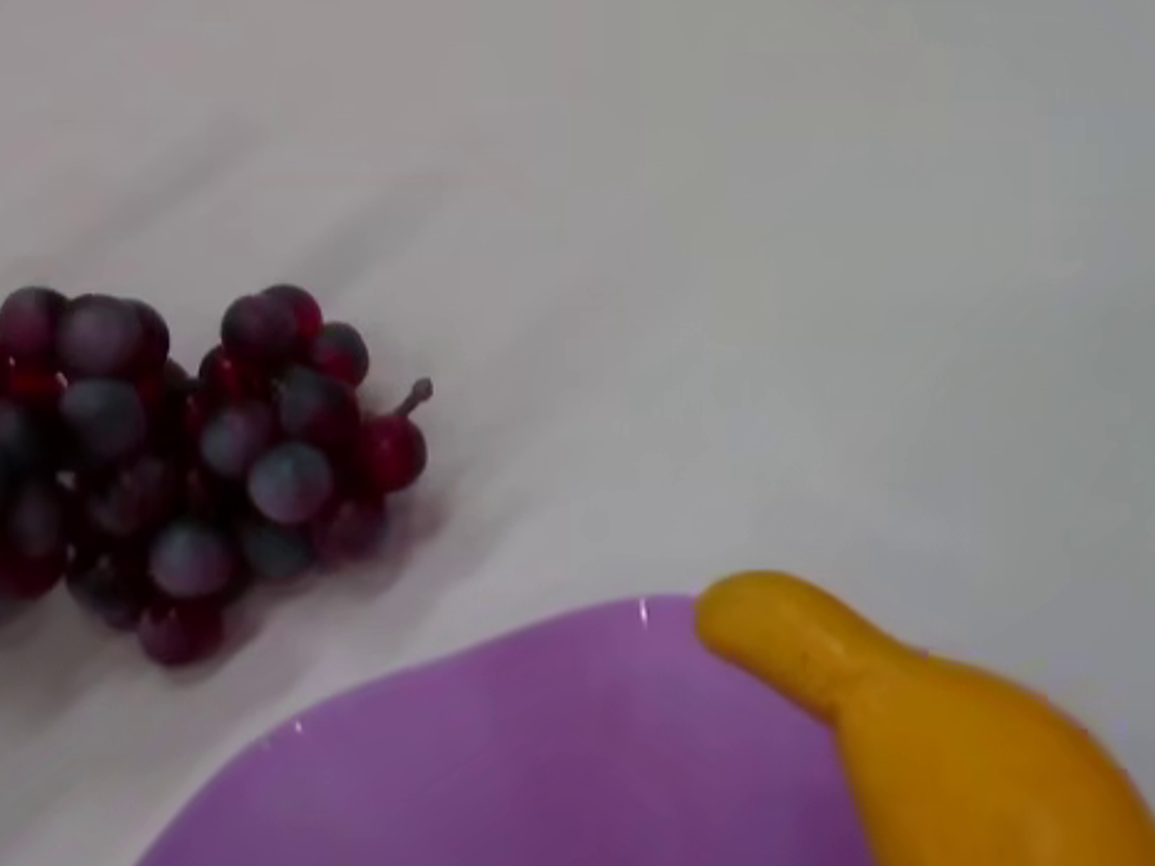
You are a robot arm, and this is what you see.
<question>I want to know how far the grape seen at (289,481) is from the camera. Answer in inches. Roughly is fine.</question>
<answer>14</answer>
